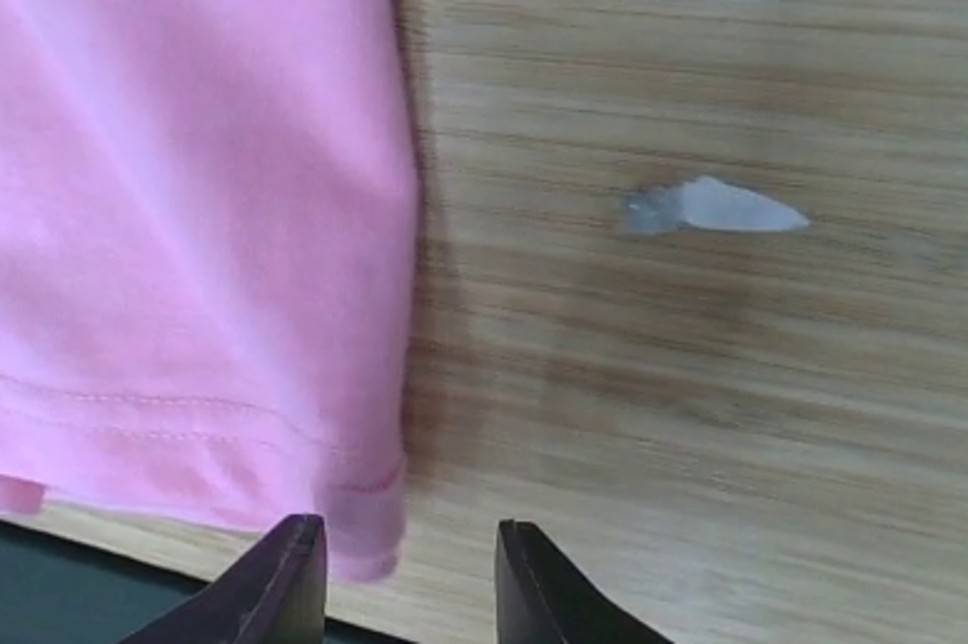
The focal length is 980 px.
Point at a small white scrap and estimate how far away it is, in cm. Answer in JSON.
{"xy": [709, 205], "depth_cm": 13.0}
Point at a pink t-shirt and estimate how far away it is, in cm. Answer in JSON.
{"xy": [16, 151], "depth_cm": 16.0}
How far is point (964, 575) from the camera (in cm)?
14.2
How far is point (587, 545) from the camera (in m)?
0.17
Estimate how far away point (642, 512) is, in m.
0.16
